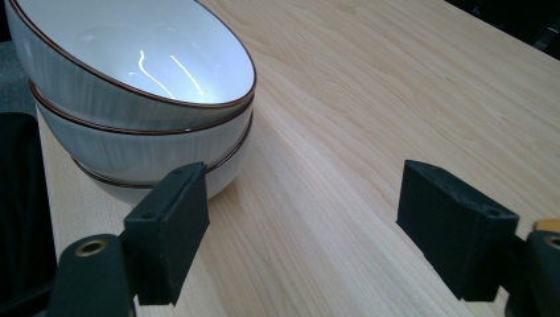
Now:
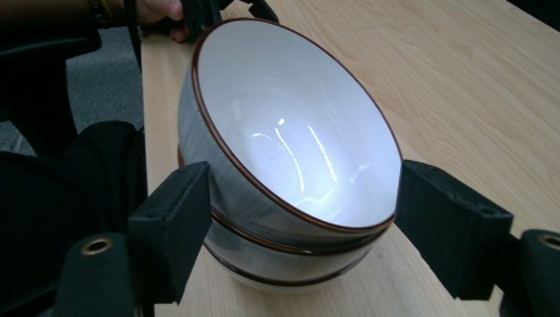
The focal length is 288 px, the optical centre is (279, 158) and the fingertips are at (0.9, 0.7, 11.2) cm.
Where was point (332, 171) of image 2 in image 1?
[199, 89]
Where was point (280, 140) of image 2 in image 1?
[145, 73]
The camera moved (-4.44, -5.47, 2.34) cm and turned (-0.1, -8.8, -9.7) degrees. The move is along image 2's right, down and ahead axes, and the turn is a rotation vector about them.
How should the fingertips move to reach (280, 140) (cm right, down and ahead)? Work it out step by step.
Match in image 1: (145, 73)
Lens distortion: small
Without the rotation = (145, 73) rotated by (0.1, 8.8, 9.7) degrees = (210, 60)
Shift in y = 60 - 140 = -80 px
Pixels from centre = 60 - 158 = -98 px
Depth = (focal length * move down - pixels from centre * move ahead) / shift = (288 * (-5.47) - (-98) * 2.34) / (-80) = (-1575.36 - (-229.32)) / (-80) = -1346.04 / (-80) = 16.8 cm
Right of the camera = (x - centre x) * depth / focal length = (280 - 279) * 16.8 / 288 = 0.1 cm
Down from the camera = (y - centre y) * depth / focal length = (140 - 158) * 16.8 / 288 = -1.1 cm
Offset = (right, down, depth) - fingertips = (0.1, -1.1, 16.8) - (0.9, 0.7, 11.2) = (-0.8, -1.8, 5.6) cm
Between the fingers? no
